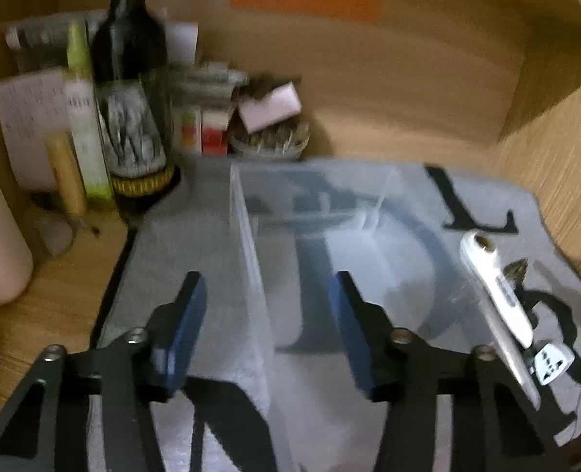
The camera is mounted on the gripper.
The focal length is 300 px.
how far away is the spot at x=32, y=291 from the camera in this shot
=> That's 20.7 centimetres.
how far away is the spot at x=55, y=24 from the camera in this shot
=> That's 16.0 centimetres.
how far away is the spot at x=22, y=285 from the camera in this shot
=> That's 19.8 centimetres.
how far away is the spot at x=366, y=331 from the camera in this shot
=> That's 8.1 centimetres.
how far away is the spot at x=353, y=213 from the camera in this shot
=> That's 31.9 centimetres.
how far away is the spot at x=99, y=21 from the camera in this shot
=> That's 17.0 centimetres.
